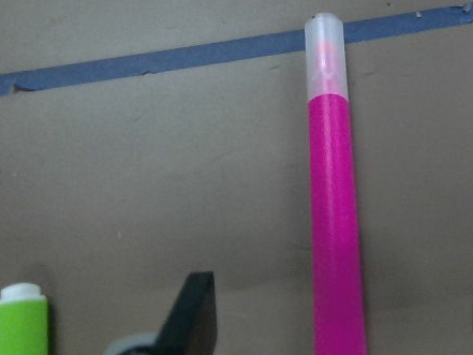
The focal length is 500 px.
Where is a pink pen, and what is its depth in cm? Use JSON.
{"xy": [338, 291], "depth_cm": 15.7}
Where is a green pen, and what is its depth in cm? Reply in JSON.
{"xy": [20, 310], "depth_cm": 15.7}
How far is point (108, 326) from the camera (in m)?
0.166
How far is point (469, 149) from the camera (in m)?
0.186
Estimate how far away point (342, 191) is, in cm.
17.1
